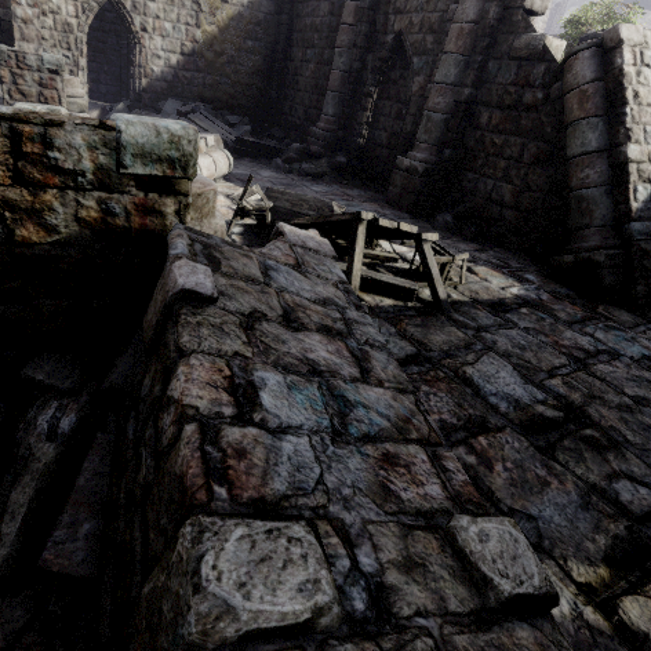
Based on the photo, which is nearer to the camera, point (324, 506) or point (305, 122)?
point (324, 506)

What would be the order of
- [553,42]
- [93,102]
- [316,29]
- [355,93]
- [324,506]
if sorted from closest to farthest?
[324,506] → [553,42] → [355,93] → [316,29] → [93,102]

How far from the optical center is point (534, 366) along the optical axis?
5.44 m

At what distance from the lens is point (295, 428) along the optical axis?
5.54 ft

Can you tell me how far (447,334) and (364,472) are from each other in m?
4.21

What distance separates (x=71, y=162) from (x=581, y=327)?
6.81m

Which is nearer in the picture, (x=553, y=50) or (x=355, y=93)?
(x=553, y=50)

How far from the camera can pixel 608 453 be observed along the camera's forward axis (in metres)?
4.30

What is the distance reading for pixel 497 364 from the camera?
5.28m

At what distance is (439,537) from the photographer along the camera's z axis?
166 centimetres

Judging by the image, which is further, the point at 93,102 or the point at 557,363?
the point at 93,102

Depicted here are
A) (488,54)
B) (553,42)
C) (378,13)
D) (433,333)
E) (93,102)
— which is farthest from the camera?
(93,102)

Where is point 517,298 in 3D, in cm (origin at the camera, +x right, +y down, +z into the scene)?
(300, -43, 732)

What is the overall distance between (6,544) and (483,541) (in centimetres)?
218

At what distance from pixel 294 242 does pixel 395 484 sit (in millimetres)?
1917

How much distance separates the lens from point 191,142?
98.3 inches

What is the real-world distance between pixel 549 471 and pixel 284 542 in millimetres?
3316

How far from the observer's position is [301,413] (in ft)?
5.82

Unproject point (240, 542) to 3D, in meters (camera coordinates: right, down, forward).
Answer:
(-0.23, 0.58, 1.19)

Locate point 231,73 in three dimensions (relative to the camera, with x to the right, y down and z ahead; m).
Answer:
(-3.73, -9.84, 16.61)

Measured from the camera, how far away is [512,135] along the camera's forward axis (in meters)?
9.85

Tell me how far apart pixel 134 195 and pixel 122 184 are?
94mm

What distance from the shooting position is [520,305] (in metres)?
7.06
